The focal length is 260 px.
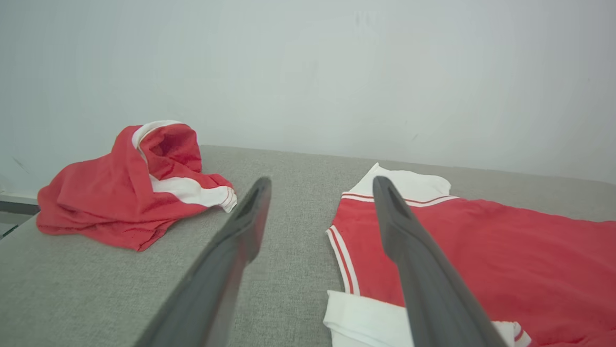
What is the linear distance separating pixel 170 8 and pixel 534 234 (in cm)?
73.0

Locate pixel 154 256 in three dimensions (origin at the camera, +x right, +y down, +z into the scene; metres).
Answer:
(-0.144, 0.079, 0.242)

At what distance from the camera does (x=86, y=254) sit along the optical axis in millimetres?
244

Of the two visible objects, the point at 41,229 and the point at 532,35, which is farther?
the point at 532,35

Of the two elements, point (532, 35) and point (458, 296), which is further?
point (532, 35)

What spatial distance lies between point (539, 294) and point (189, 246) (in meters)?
0.341

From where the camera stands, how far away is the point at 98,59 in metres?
0.564

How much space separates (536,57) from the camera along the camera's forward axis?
1.763 ft

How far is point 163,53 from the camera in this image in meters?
0.558

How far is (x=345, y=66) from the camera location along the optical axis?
0.561m

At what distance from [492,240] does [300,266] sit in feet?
0.737

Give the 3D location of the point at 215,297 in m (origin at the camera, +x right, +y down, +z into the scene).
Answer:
(-0.023, 0.031, 0.064)

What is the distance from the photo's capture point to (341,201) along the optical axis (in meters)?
0.321

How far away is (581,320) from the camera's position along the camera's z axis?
0.202 m

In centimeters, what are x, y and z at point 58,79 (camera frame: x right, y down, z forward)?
(-57.0, -21.5, 58.3)

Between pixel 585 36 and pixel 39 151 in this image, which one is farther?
pixel 39 151

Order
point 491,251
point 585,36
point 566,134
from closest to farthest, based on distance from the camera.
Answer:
point 491,251
point 585,36
point 566,134

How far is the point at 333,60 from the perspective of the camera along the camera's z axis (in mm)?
557

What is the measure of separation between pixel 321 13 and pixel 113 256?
0.535m

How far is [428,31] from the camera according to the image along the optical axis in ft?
1.727

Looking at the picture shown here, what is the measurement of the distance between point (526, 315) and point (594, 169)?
77.1 centimetres

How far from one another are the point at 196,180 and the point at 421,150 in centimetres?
53.9

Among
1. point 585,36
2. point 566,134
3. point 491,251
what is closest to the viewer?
point 491,251
